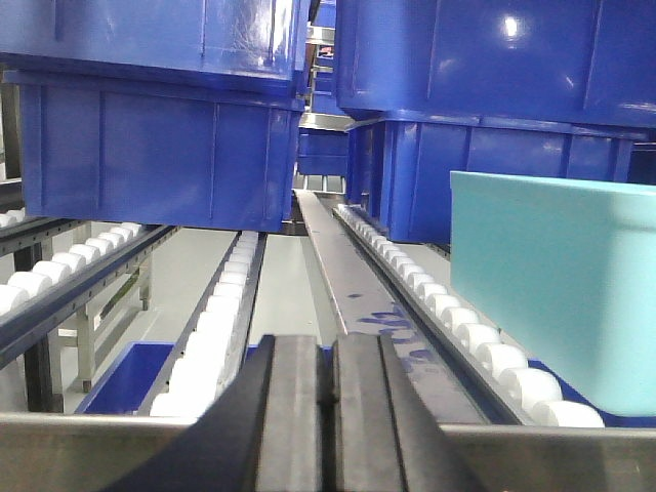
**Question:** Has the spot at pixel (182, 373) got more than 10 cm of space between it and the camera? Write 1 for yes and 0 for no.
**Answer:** 1

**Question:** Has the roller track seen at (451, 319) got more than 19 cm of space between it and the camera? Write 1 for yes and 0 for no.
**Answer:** 1

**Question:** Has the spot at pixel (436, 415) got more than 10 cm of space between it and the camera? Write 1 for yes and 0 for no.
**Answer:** 1

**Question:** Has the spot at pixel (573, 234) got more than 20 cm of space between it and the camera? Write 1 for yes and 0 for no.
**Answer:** 1

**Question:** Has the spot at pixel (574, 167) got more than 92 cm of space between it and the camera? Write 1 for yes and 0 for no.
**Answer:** 0

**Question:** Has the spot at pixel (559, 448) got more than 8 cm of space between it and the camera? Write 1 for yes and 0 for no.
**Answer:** 1

